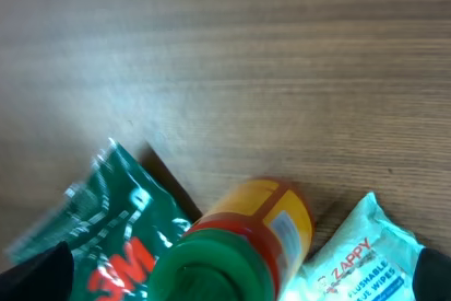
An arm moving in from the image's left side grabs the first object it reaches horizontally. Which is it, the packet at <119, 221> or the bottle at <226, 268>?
the packet
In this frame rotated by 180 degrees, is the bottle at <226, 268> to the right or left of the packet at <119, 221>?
left
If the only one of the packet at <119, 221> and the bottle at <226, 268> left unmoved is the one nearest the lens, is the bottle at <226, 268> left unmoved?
yes
